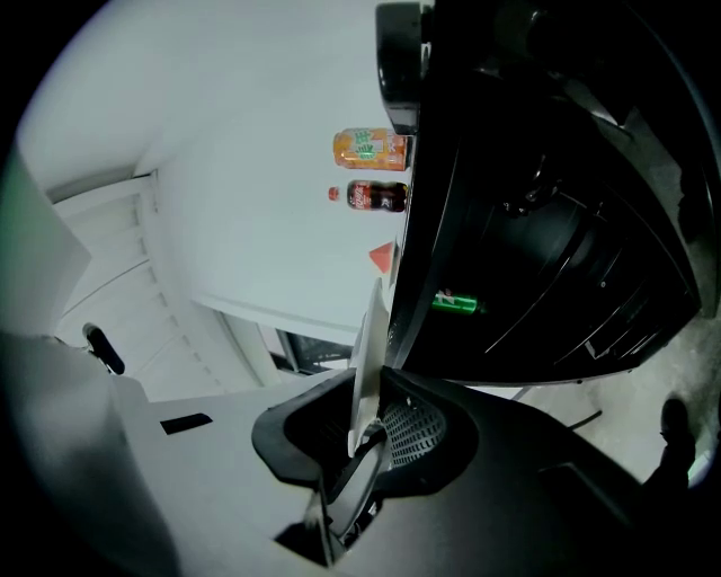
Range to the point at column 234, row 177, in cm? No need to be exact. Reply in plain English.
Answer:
The point at column 234, row 177 is at a depth of 50 centimeters.
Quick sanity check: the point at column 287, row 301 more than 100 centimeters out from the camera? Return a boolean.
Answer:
False
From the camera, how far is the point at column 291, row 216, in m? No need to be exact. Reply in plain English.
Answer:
Measured from the camera, the point at column 291, row 216 is 0.55 meters away.
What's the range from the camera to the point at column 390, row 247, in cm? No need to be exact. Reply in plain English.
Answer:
The point at column 390, row 247 sits 39 centimeters from the camera.
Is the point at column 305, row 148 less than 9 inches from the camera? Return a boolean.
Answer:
False
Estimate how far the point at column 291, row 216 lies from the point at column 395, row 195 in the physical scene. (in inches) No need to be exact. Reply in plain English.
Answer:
The point at column 395, row 195 and the point at column 291, row 216 are 17 inches apart.
